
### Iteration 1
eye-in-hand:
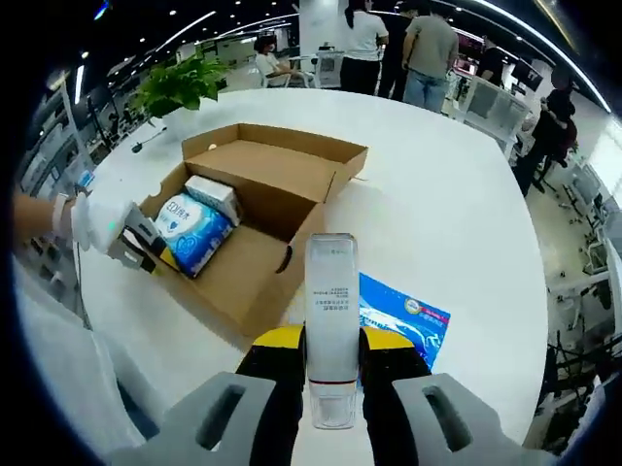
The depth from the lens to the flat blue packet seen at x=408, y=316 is 17.1 cm.

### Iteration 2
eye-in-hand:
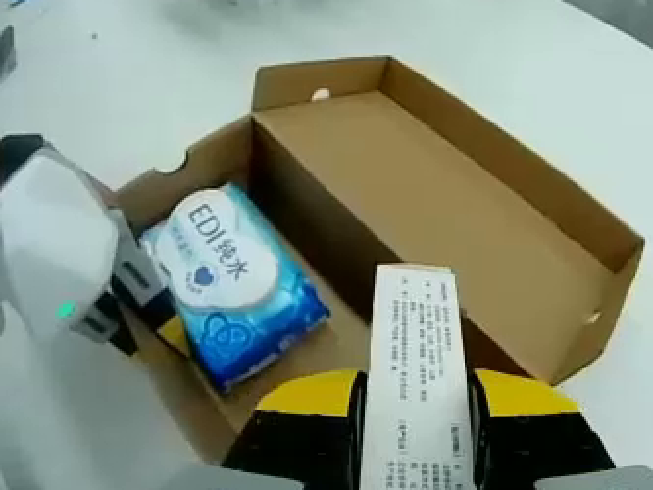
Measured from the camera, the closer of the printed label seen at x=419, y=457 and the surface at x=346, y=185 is the printed label seen at x=419, y=457.
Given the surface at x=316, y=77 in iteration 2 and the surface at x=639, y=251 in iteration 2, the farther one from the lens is the surface at x=316, y=77 in iteration 2.

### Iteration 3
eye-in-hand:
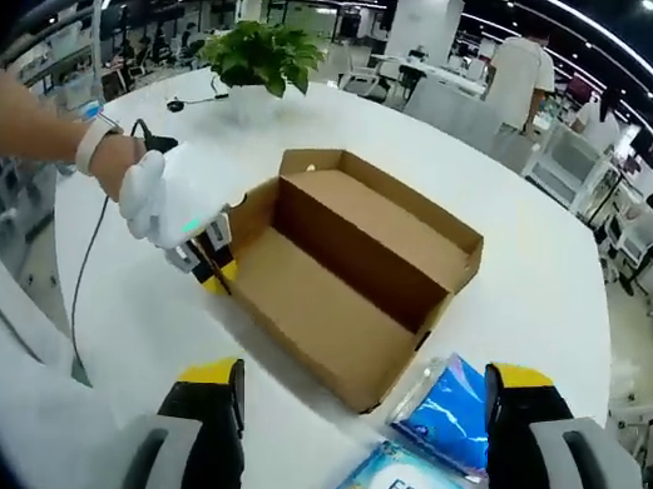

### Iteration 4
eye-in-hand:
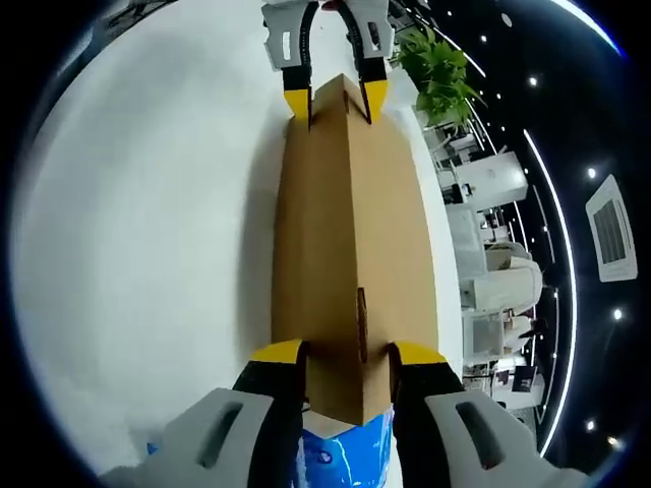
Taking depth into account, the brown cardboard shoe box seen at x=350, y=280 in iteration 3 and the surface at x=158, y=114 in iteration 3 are 97.3 cm apart.
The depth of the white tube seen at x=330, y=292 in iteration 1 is 10.3 cm.
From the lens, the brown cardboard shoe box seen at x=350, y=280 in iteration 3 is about 37.4 cm away.
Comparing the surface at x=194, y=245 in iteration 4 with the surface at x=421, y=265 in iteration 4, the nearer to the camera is the surface at x=194, y=245 in iteration 4.
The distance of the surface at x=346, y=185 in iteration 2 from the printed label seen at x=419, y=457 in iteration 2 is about 21.6 cm.
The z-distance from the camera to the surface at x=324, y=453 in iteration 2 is 7.5 cm.
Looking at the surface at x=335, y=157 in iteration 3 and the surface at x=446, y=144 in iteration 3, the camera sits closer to the surface at x=335, y=157 in iteration 3.
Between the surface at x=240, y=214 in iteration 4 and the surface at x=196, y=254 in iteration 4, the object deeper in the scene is the surface at x=240, y=214 in iteration 4.
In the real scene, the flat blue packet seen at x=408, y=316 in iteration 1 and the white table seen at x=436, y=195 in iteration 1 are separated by 28.2 cm, point to point.
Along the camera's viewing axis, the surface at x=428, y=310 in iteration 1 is 17.5 cm out.
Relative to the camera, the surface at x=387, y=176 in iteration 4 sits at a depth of 16.4 cm.
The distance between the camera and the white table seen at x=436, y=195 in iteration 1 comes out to 35.7 cm.
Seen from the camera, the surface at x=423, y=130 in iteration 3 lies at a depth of 84.2 cm.
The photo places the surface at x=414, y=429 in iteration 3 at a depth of 20.3 cm.
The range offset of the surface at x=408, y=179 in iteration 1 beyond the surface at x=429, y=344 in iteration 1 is 23.0 cm.
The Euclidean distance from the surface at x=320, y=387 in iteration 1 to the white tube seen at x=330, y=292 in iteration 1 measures 5.7 cm.
